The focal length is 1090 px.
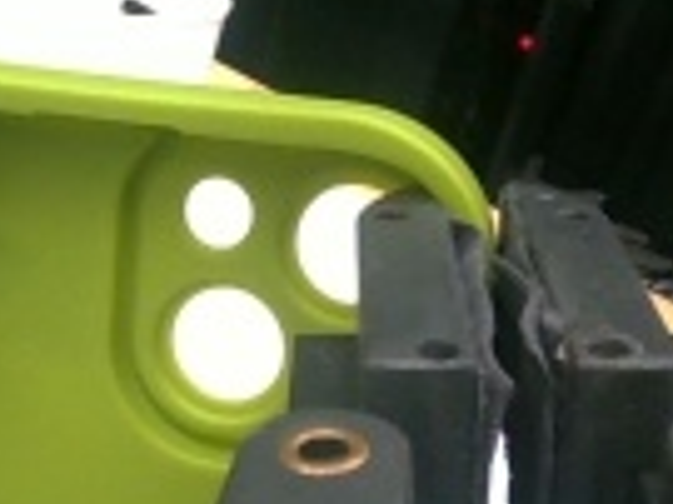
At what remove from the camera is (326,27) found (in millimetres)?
1718

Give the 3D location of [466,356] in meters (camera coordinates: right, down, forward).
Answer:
(0.009, 0.007, 0.077)

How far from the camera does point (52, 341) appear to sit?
4.46 inches

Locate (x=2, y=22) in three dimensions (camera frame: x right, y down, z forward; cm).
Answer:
(-13.8, -9.5, 45.1)

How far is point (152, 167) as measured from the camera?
0.342 ft

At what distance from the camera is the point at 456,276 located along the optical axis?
3.47 inches

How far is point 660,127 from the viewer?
212.0cm

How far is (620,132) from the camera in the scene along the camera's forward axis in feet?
7.074

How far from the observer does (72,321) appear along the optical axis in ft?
0.366

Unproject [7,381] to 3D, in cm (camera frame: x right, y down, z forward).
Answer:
(-3.5, 1.4, 11.7)

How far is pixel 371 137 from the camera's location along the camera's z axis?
0.096 meters

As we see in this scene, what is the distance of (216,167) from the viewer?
0.104 m
